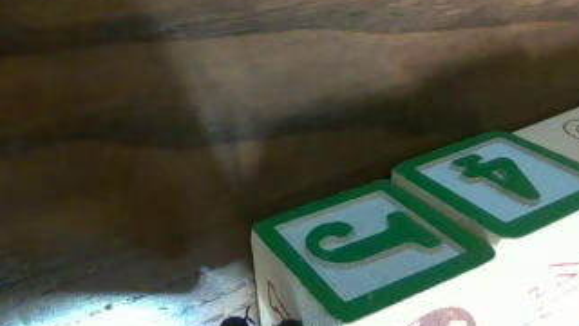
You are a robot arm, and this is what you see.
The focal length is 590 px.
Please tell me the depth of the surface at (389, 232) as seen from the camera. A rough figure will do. 10 centimeters
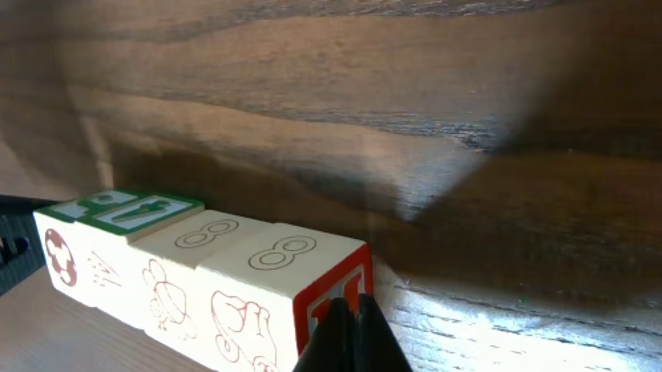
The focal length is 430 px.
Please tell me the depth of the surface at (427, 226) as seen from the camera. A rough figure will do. 10 centimeters
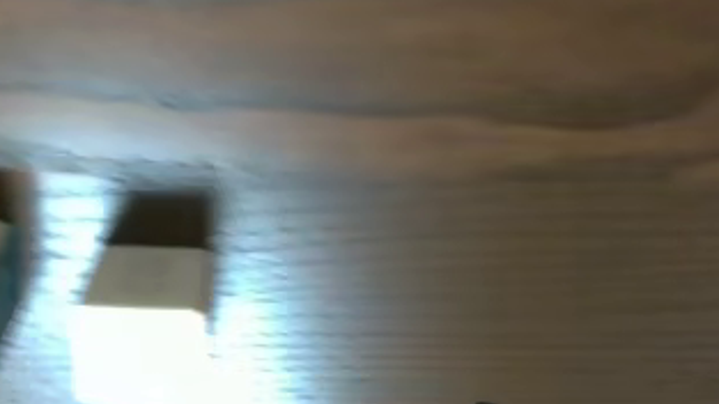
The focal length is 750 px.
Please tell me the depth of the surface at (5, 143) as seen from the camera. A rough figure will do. 18 centimeters
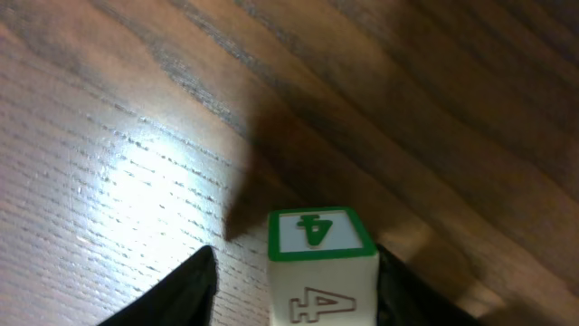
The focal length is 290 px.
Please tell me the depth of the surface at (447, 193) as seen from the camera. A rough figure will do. 10 centimeters
